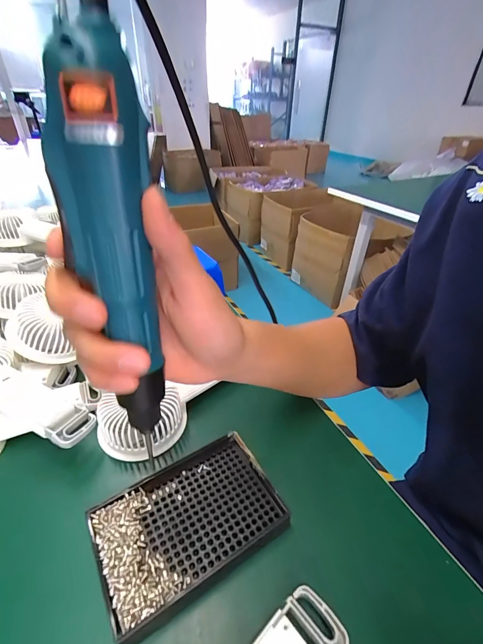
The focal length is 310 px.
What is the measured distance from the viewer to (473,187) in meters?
0.236

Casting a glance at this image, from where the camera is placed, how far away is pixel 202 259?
122.8 centimetres

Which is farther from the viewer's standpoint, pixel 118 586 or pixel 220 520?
pixel 220 520

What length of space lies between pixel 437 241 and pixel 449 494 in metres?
0.235

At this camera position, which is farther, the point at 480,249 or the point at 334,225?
the point at 334,225

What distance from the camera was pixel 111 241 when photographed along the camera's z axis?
0.490 feet

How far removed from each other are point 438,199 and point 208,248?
4.771ft

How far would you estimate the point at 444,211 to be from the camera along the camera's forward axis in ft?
0.846

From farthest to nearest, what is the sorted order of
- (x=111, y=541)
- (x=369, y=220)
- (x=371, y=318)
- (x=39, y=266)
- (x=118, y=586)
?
(x=369, y=220) → (x=39, y=266) → (x=371, y=318) → (x=111, y=541) → (x=118, y=586)

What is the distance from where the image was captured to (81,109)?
125 mm

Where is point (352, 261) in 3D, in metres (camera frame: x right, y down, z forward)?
(0.454, -0.247, 1.280)

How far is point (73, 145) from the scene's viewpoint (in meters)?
0.132

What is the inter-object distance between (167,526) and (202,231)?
1.524m

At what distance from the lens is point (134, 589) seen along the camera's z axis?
20.8 centimetres

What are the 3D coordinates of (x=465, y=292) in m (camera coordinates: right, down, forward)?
(0.180, -0.024, 0.253)

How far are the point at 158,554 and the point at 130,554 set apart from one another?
0.020 meters

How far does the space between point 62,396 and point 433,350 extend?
0.369m

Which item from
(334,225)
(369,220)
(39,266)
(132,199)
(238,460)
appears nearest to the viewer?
(132,199)

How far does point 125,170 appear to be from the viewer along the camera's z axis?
0.466 ft

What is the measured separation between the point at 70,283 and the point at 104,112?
78mm

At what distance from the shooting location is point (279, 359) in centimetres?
27.3

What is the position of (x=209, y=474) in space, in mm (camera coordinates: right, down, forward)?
(-28, 137, 278)
